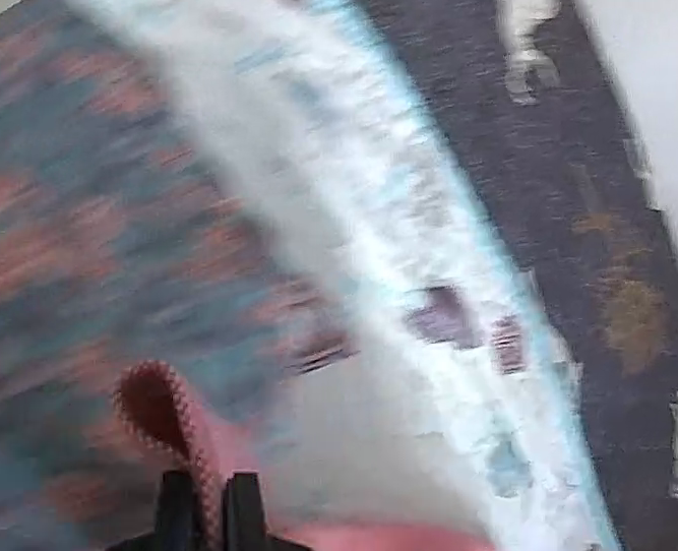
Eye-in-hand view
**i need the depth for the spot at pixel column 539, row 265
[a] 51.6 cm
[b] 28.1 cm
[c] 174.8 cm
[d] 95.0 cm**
[d] 95.0 cm

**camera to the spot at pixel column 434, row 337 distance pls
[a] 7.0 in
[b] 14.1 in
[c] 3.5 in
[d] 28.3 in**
[d] 28.3 in

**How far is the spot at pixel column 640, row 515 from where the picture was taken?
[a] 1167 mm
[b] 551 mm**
[a] 1167 mm

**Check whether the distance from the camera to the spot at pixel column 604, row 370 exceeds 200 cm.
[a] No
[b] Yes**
[a] No

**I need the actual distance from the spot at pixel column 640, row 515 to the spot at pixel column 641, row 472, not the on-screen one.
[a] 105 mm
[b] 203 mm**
[a] 105 mm

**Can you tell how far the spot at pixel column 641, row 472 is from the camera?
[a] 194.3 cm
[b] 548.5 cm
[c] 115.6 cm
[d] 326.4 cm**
[c] 115.6 cm

